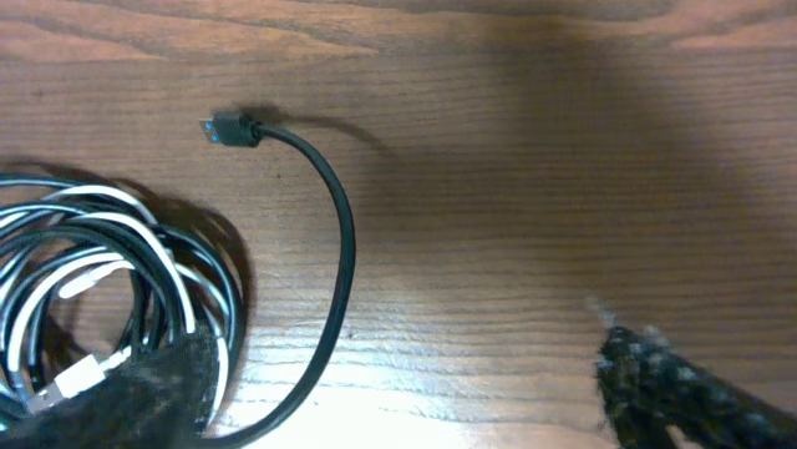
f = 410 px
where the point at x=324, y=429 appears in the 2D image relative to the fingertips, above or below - below
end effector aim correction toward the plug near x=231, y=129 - 7 cm left, 3 cm up
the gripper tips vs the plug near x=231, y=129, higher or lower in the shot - lower
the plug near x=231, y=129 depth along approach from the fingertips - 11 cm
